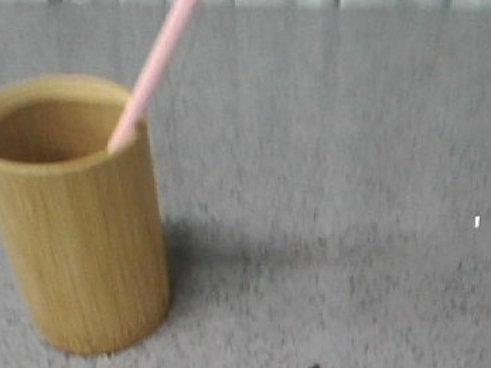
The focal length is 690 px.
10 cm of clearance, enough for the bamboo holder seen at x=72, y=204?
A) Yes
B) No
Answer: A)
Whats the length of the bamboo holder seen at x=72, y=204
A) 23.2 cm
B) 14.7 cm
Answer: B)
